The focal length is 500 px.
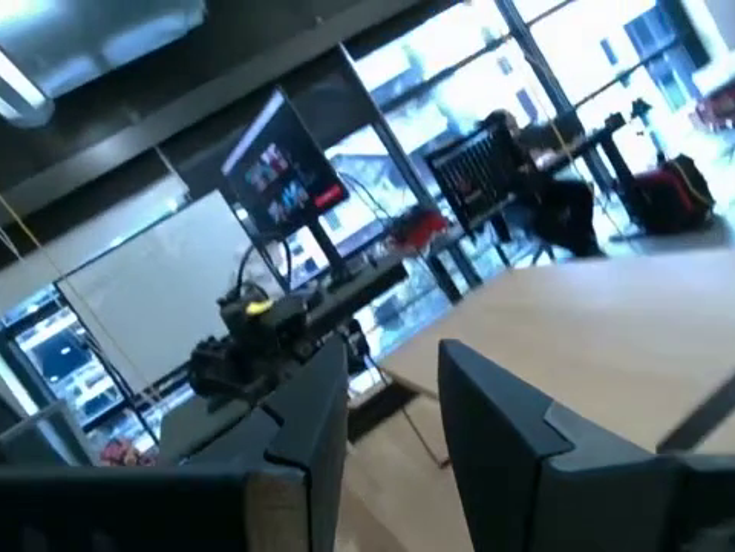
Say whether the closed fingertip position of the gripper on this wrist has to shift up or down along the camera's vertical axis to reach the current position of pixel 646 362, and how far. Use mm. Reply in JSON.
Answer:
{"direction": "down", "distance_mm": 29}

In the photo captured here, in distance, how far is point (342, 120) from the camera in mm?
3224

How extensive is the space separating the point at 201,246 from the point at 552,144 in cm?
231.6

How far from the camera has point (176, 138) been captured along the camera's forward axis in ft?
10.044

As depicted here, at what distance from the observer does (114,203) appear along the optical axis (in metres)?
3.038

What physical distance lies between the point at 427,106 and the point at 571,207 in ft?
3.775

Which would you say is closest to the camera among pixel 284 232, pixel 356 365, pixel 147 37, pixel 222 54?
pixel 356 365

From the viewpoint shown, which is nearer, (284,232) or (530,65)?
(284,232)

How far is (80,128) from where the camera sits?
2.878 metres

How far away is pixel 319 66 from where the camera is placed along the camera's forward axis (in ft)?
10.412

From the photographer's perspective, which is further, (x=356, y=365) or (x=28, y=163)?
(x=28, y=163)

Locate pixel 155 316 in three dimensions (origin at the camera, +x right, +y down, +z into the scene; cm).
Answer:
(-135.5, 25.9, 310.5)

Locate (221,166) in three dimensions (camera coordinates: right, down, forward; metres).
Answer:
(-0.936, -0.700, 3.131)

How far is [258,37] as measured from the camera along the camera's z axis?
3.053m

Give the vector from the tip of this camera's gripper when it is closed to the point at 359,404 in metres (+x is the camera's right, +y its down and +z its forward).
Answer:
(-0.021, 0.208, 0.770)

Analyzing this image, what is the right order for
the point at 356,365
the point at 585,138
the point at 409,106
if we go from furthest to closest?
the point at 409,106 → the point at 585,138 → the point at 356,365

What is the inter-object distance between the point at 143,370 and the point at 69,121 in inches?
62.16

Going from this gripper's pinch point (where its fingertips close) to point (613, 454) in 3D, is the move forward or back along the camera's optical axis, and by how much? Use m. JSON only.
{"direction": "back", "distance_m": 0.048}

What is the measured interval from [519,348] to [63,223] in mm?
3303

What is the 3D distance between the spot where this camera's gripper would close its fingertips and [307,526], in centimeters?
5.5

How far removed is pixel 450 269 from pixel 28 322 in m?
2.646

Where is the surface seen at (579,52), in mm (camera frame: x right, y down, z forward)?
(1515, -1597, 3608)

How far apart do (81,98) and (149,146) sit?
46.2cm

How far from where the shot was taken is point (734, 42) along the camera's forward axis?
3.713 metres

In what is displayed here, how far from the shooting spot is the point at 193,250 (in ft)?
10.247

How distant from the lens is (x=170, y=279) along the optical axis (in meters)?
3.107
